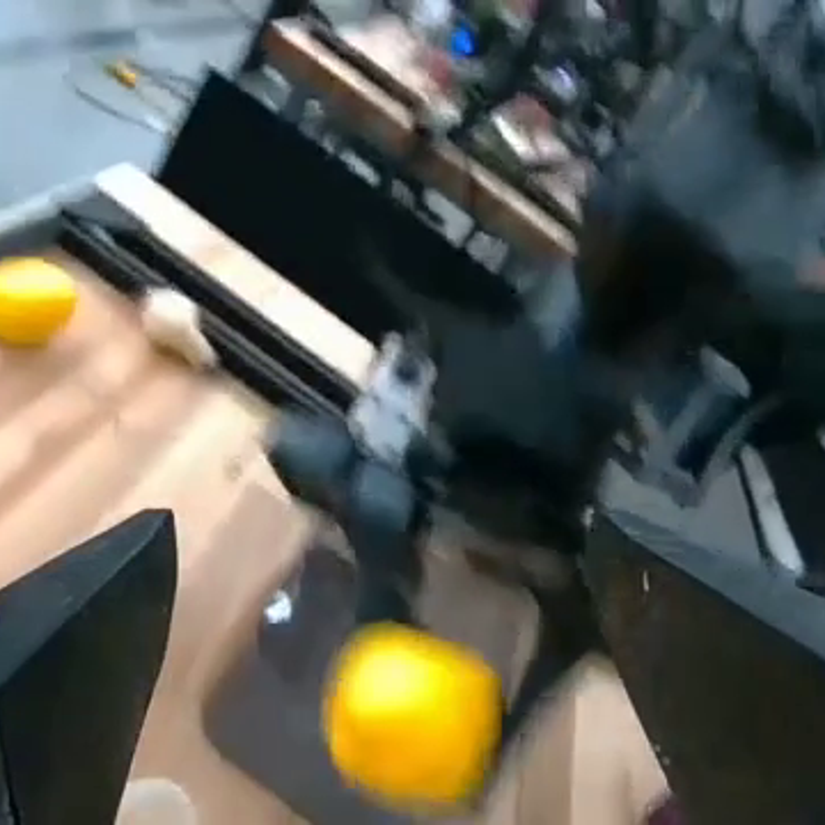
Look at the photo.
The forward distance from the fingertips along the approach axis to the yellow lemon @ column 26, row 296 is 0.383m.
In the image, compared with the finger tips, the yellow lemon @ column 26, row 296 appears higher.
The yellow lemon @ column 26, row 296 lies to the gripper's left.
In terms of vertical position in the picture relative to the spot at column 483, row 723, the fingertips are further up.
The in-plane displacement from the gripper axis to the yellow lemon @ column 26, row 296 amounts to 0.205m left and 0.034m down.
